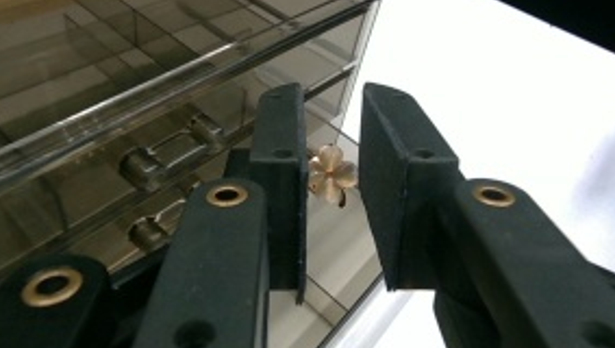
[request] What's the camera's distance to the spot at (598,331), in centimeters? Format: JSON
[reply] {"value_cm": 5.4}
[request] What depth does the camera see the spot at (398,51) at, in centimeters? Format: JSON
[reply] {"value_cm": 38.1}
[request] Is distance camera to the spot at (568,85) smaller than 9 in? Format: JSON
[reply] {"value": false}
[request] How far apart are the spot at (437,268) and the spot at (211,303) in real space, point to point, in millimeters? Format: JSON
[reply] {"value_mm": 45}
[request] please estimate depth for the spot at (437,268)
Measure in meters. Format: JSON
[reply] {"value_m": 0.086}
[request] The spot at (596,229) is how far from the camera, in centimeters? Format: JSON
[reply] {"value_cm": 28.2}
